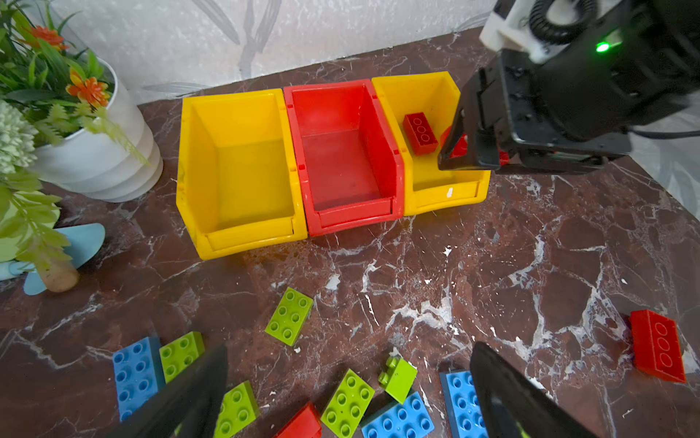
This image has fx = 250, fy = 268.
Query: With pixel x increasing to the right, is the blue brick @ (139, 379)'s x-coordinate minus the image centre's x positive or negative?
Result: negative
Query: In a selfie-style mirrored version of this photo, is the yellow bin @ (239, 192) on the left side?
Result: no
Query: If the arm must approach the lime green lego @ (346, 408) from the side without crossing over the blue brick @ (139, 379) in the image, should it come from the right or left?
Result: right
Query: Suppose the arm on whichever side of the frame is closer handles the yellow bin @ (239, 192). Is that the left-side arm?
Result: yes
